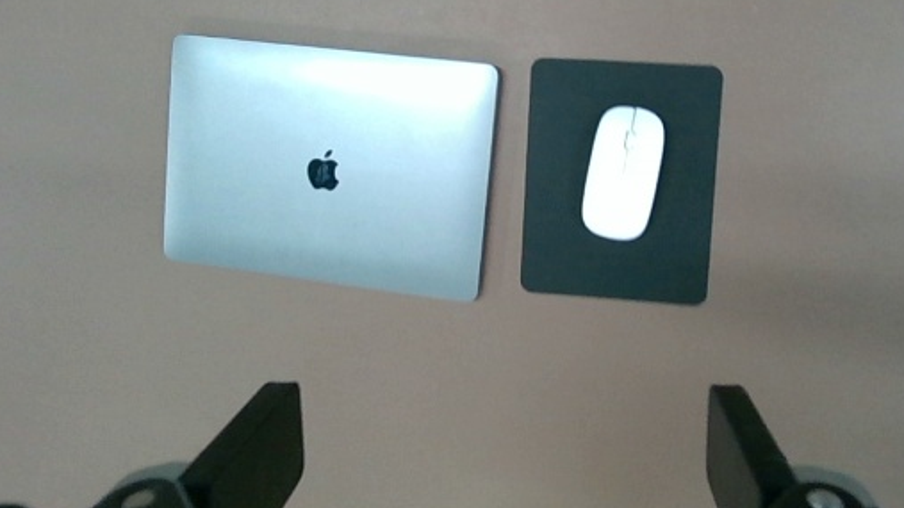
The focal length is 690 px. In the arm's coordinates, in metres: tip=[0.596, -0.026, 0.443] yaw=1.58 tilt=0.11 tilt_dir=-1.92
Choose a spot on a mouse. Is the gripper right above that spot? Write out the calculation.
Mouse: at (623, 173)
Where the gripper would land: (590, 206)
Error right in the picture ≈ 0.028 m
Error up in the picture ≈ 0.028 m
Picture right, in the arm's axes = (cos(yaw), sin(yaw)) = (cos(1.58), sin(1.58)) = (-0.009, 1.000)
Picture up, in the arm's axes = (-sin(yaw), cos(yaw)) = (-1.000, -0.009)
Move = error right * picture right + error up * picture up = 0.028 * (-0.009, 1.000) + 0.028 * (-1.000, -0.009) = (-0.028, 0.028) m
New position = tip + move = (0.596, -0.026) + (-0.028, 0.028) = (0.568, 0.002) m
Length of the move = sqrt((-0.028)^2 + 0.028^2) = 0.040 m
Lined up (within 0.02 m)? 0.040 >= 0.02, so no
